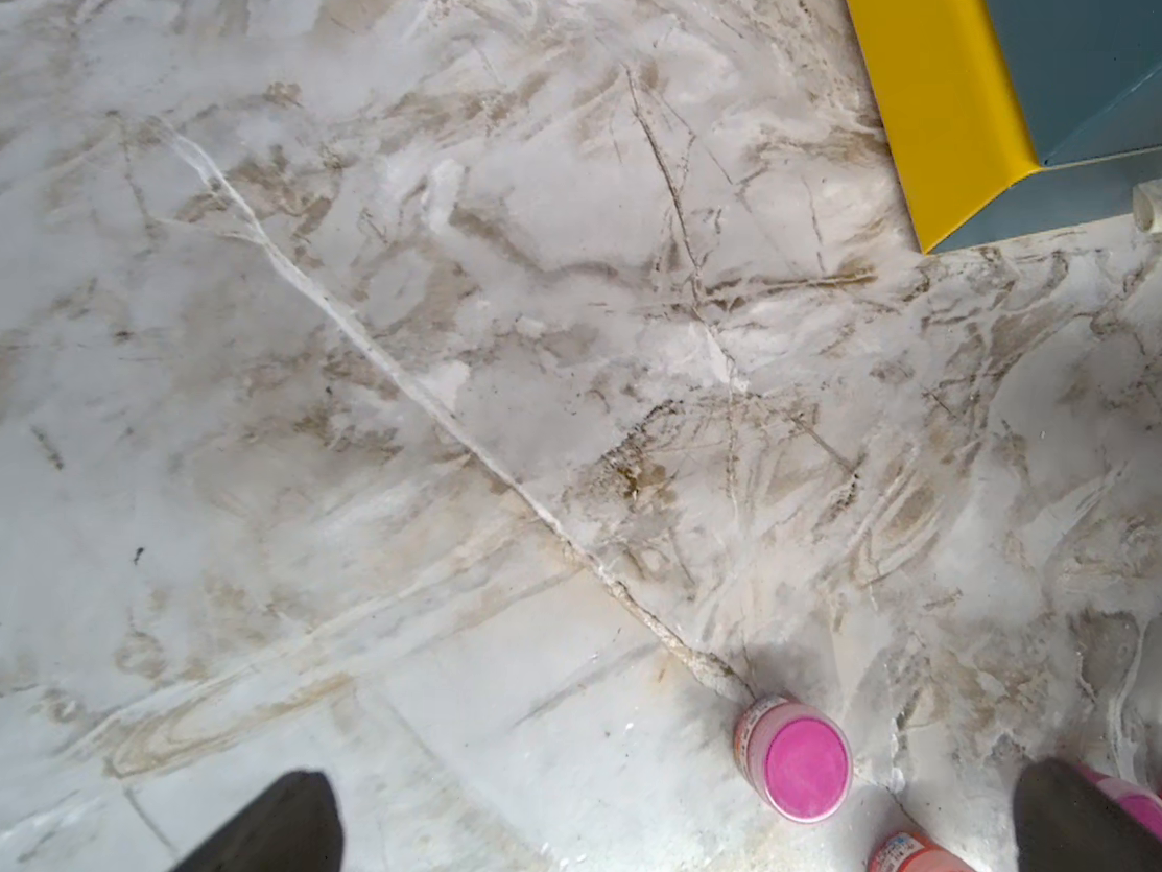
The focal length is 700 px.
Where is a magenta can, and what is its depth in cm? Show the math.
Pixel: (793, 757)
Edge pixels: (758, 792), (830, 721)
Apparent span = sqrt((830 - 758)^2 + (792 - 721)^2) = 101 px
Actual span: about 3.2 cm
Depth = focal length * actual span / apparent span = 700 * 3.2 / 101 = 22.2 cm
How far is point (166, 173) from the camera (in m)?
0.262
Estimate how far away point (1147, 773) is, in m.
0.290
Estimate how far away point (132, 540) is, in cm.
23.8
